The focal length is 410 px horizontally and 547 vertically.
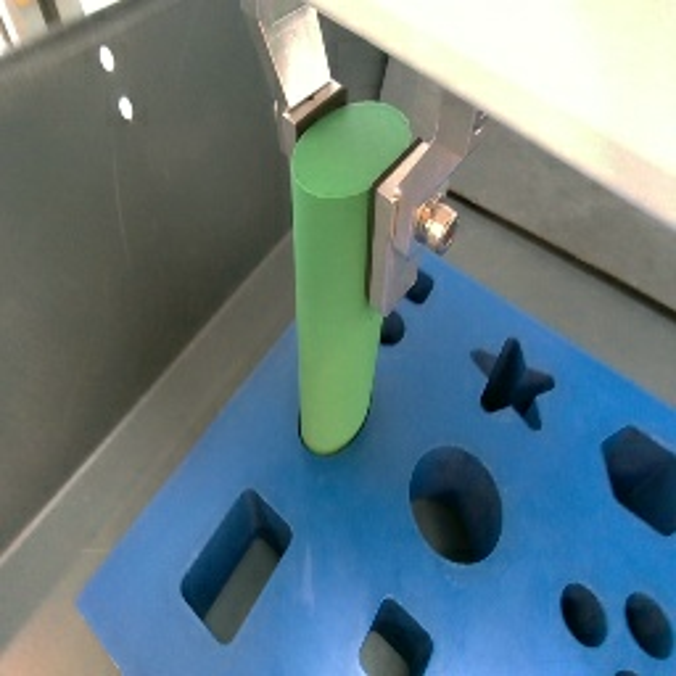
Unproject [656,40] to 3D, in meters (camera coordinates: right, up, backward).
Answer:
(0.050, 0.034, -0.063)

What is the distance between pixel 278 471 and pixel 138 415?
0.114m

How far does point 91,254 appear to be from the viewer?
0.215 meters

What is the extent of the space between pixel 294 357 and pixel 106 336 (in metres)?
0.108

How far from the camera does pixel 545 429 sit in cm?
20.4

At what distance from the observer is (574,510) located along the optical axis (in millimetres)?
184

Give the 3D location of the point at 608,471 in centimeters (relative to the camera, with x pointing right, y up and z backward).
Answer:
(15.4, -5.5, -22.6)

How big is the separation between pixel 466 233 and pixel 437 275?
11.9 cm

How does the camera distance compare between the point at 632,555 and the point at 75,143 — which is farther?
the point at 75,143

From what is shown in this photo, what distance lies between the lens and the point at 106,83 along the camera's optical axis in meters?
0.205

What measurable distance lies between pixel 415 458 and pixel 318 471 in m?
0.046

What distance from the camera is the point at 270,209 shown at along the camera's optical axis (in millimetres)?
317

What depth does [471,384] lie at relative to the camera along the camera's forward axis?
8.44 inches

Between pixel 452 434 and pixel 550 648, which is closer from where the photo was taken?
pixel 550 648

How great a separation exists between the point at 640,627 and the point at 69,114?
1.016 ft

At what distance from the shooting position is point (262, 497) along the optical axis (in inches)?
7.13

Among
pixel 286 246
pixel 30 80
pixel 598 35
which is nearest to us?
pixel 598 35

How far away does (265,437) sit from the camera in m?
0.195

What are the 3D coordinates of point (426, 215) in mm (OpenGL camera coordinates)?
(25, 24, -108)

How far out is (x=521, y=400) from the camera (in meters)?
0.233

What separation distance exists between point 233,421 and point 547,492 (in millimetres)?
148

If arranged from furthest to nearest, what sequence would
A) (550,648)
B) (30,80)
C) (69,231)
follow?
1. (69,231)
2. (30,80)
3. (550,648)

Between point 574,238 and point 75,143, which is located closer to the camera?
point 75,143
